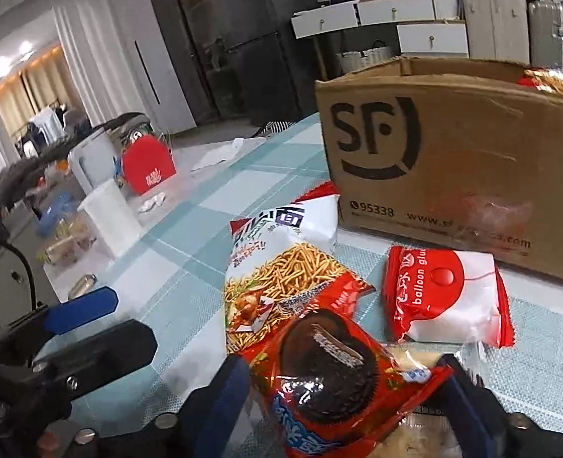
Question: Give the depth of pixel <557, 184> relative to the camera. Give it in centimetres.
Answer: ~10.6 cm.

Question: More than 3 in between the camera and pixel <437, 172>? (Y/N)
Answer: Y.

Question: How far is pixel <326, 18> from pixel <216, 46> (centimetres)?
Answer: ~115.4 cm.

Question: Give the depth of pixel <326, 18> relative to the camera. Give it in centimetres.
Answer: ~165.6 cm.

